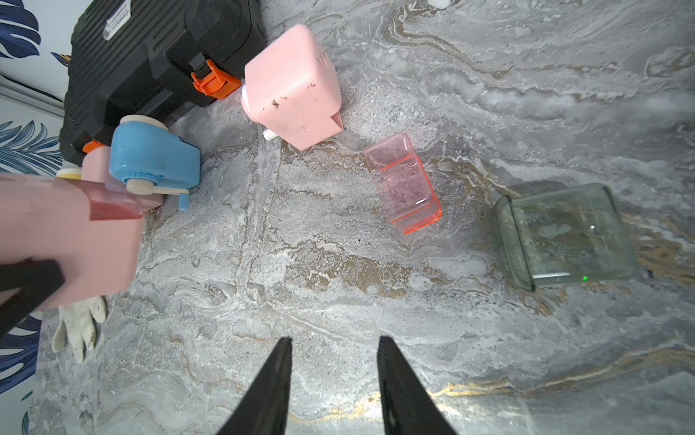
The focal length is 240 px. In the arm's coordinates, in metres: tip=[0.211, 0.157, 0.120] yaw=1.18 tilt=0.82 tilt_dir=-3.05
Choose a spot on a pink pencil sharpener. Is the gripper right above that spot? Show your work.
Pink pencil sharpener: pixel (290, 91)
Spot straight below the gripper: (400, 314)
Gap right in the image ~ -0.055 m
Gap up in the image ~ 0.150 m
Image right, in the arm's axes = (cos(yaw), sin(yaw)) = (cos(1.18), sin(1.18)) = (0.381, 0.925)
Image up, in the arm's axes = (-sin(yaw), cos(yaw)) = (-0.925, 0.381)
Move = gap right * image right + gap up * image up = -0.055 * (0.381, 0.925) + 0.150 * (-0.925, 0.381) = (-0.160, 0.006) m
Goal = tip + move = (0.211, 0.157) + (-0.160, 0.006) = (0.051, 0.163) m
Distance to move = sqrt((-0.160)**2 + 0.006**2) = 0.160 m
Lined up (within 0.02 m)? 0.160 >= 0.02, so no
